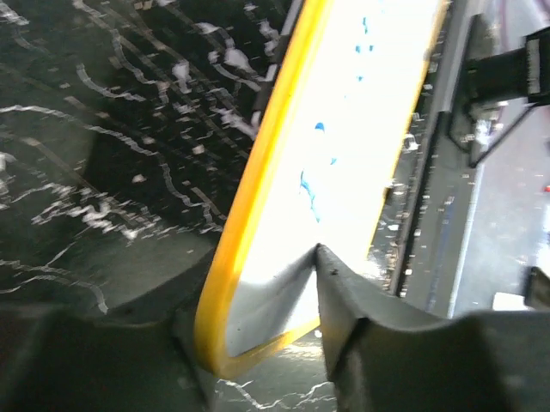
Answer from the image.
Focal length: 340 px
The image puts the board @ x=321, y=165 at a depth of 12.4 cm.
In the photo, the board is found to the right of the gripper.
